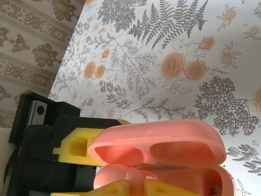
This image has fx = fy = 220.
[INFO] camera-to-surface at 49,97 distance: 583 millimeters.
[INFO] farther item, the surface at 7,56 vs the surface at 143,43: The surface at 7,56.
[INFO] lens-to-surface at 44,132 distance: 132 millimeters.
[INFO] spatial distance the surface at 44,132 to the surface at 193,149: 88 millimeters.
